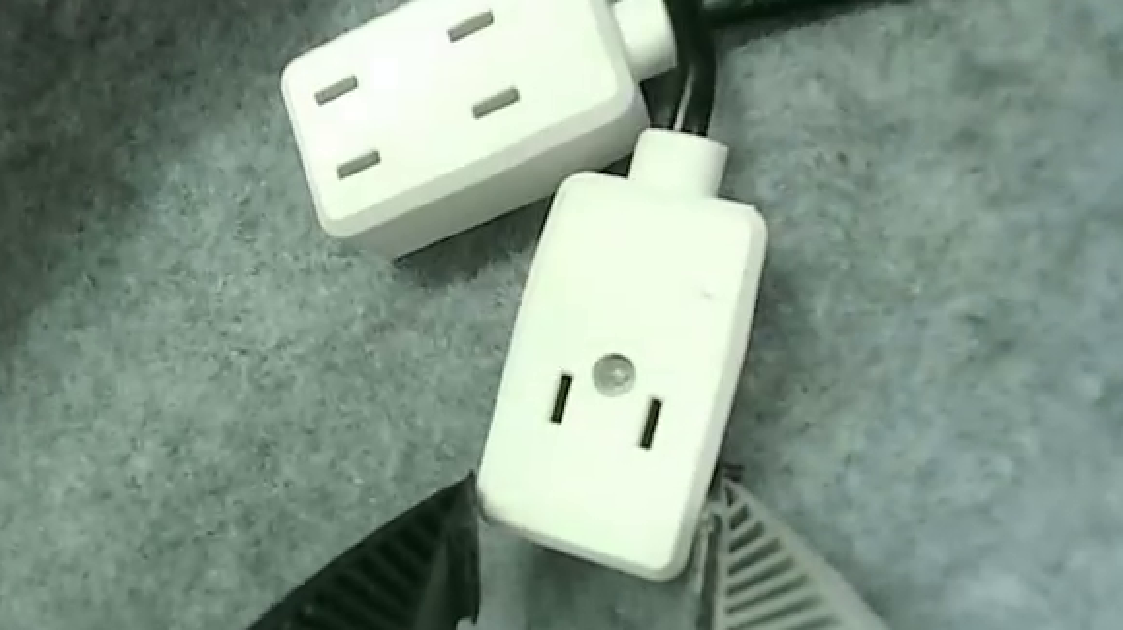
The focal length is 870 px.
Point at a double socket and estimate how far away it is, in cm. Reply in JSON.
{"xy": [464, 88], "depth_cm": 11.6}
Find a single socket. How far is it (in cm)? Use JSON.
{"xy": [625, 378], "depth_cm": 11.1}
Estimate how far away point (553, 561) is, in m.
0.132
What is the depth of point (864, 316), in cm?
11.6
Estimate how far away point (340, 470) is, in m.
0.147
